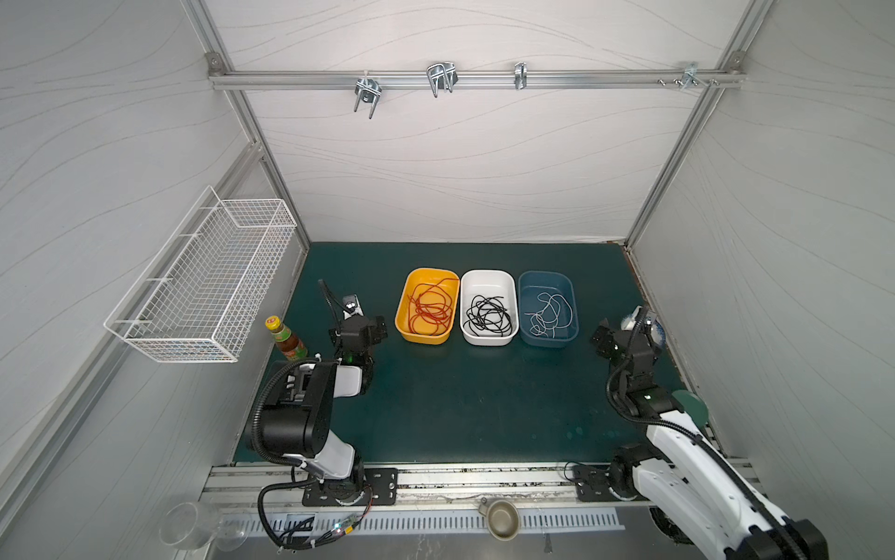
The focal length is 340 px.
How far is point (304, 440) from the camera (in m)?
0.45
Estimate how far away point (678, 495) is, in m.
0.56
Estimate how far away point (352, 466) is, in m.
0.65
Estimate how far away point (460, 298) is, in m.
1.00
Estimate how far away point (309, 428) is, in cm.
45.0
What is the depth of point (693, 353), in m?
0.97
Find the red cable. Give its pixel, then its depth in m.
(431, 308), 1.056 m
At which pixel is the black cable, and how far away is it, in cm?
(485, 313), 102.4 cm
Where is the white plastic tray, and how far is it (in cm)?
(489, 298), 106.8 cm
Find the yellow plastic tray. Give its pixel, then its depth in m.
(426, 307), 1.016 m
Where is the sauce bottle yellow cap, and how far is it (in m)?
(288, 344), 0.856 m
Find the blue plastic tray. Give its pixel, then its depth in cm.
(548, 305), 104.3 cm
